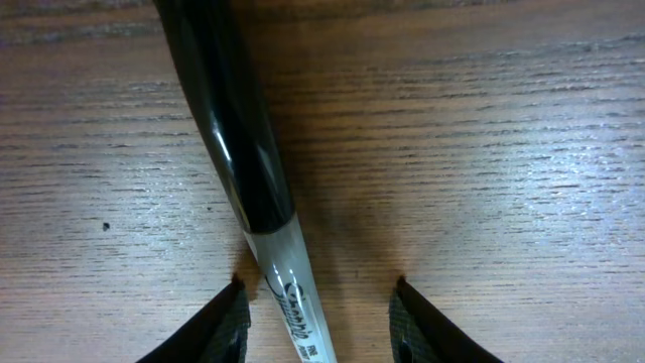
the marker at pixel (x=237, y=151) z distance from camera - 5.9cm.
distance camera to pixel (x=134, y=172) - 7.5cm.
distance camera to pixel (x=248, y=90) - 5.6cm.
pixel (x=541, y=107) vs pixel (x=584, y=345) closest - Pixel (x=541, y=107).
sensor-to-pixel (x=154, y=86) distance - 6.4cm.
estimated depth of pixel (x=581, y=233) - 8.3cm.
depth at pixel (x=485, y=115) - 6.6cm.
